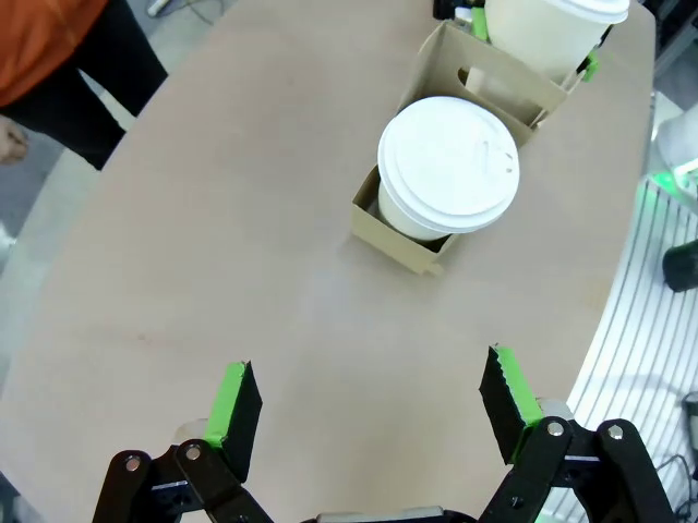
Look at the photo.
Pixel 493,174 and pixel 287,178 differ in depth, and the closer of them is pixel 493,174.
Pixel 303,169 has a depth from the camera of 0.422 metres.
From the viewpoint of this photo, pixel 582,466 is 0.083 metres away.
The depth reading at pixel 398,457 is 0.361 metres.
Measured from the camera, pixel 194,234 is 0.411 metres away.
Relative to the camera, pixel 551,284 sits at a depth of 0.390 metres.
